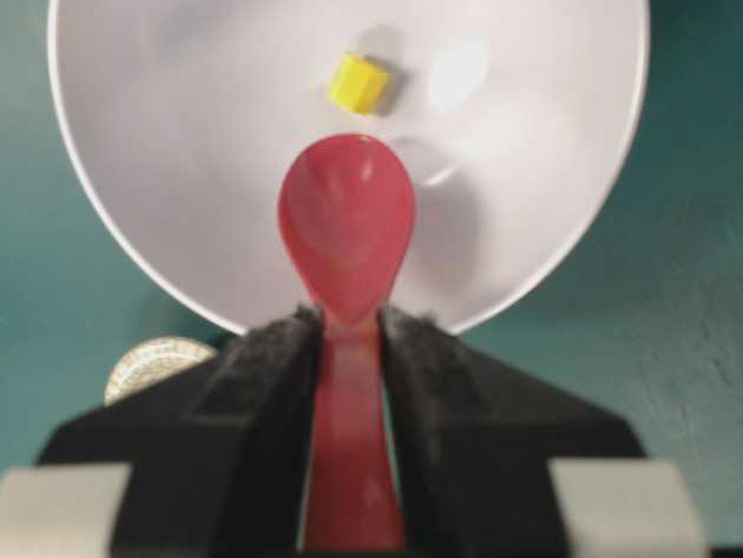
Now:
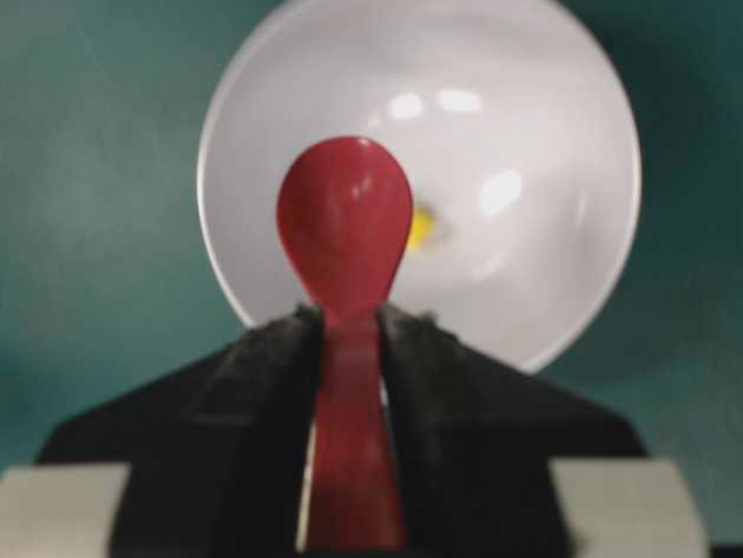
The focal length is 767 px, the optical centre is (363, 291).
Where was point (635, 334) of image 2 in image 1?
[617, 247]
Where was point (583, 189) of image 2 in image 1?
[565, 65]
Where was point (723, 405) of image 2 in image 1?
[716, 334]
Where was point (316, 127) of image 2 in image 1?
out of view
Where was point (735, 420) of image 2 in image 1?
[728, 352]
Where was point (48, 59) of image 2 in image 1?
out of view
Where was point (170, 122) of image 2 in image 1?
out of view
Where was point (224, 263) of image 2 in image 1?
[87, 160]
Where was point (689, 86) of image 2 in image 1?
out of view
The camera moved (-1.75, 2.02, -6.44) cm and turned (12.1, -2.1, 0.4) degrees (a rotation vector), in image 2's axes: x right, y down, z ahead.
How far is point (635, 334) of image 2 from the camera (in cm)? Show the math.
In image 1: (617, 247)
Lens distortion: small
Without the rotation = (617, 247) rotated by (-12.1, 2.1, -0.4) degrees = (652, 409)
Parallax in y = 409 - 334 = 75 px
Pixels from centre = 409 - 291 = 118 px
Depth = (focal length · move down - pixels from centre · move ahead) / parallax = (767 · 2.02 - 118 · (-6.44)) / 75 = (1549.34 - (-759.92)) / 75 = 2309.26 / 75 = 30.8 cm
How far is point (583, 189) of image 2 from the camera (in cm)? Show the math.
In image 1: (565, 65)
Lens distortion: small
Without the rotation = (565, 65) rotated by (-12.1, 2.1, -0.4) degrees = (586, 230)
Parallax in y = 230 - 189 = 41 px
Pixels from centre = 230 - 291 = -61 px
Depth = (focal length · move down - pixels from centre · move ahead) / parallax = (767 · 2.02 - (-61) · (-6.44)) / 41 = (1549.34 - 392.84) / 41 = 1156.5 / 41 = 28.2 cm
